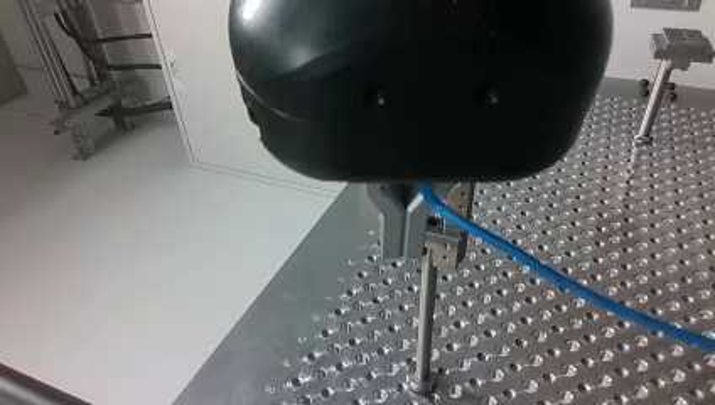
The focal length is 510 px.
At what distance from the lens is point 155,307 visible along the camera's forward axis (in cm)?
129.9

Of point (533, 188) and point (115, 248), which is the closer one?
point (533, 188)

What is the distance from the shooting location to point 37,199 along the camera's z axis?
1.696m

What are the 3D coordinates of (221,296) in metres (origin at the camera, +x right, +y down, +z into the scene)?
(-0.360, 0.212, 1.320)

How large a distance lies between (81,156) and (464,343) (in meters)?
1.912

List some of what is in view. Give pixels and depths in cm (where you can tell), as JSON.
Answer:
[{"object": "thin post", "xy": [429, 313], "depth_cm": 27.4}, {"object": "blue cable", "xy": [548, 274]}]

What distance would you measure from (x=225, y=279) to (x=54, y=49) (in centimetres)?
103.4

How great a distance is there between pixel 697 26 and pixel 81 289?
5.038 feet

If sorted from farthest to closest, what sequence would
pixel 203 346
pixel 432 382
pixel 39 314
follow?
pixel 39 314 → pixel 203 346 → pixel 432 382

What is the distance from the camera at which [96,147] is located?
1957 millimetres

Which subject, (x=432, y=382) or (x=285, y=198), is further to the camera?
(x=285, y=198)

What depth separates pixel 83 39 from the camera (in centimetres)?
178.5

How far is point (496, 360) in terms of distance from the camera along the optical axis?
323 mm

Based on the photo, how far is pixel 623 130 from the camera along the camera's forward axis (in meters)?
0.549

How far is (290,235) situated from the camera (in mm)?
1508

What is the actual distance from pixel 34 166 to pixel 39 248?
0.517 metres

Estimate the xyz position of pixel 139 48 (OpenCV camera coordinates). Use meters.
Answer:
(-0.809, -0.602, 1.874)

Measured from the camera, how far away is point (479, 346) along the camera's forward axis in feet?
1.087
